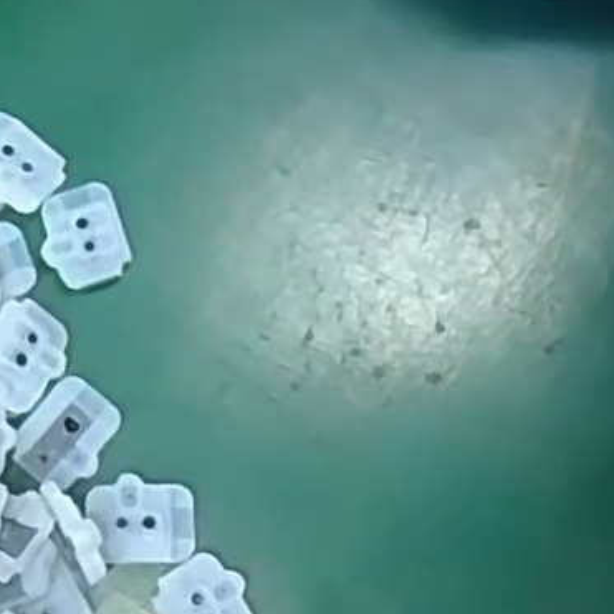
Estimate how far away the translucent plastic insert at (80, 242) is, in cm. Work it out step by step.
Edge pixels: (66, 191), (97, 285)
Physical size ≈ 2.1 cm
Apparent size = √((97 - 66)² + (285 - 191)²) = 99 px
Focal length ≈ 1070 px
Depth = focal length × physical size / apparent size = 1070 × 2.1 / 99 = 22.7 cm
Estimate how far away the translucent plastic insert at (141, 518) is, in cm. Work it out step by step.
Edge pixels: (85, 513), (194, 513)
Physical size ≈ 2.2 cm
Apparent size = 194 - 85 = 109 px
Depth = focal length × physical size / apparent size = 1070 × 2.2 / 109 = 21.6 cm
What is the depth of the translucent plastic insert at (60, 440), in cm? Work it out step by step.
Edge pixels: (105, 396), (34, 480)
Physical size ≈ 2.2 cm
Apparent size = √((105 - 34)² + (480 - 396)²) = 110 px
Depth = focal length × physical size / apparent size = 1070 × 2.2 / 110 = 21.4 cm
